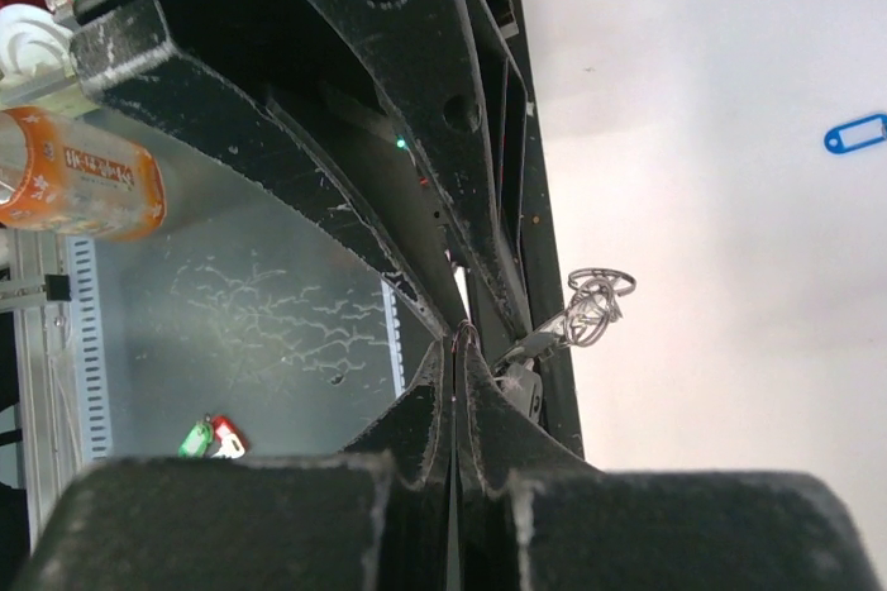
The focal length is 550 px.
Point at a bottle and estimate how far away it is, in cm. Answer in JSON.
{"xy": [58, 179], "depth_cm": 45.0}
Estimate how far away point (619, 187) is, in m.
0.471
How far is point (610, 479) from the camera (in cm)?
3.3
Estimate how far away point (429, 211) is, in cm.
16.4
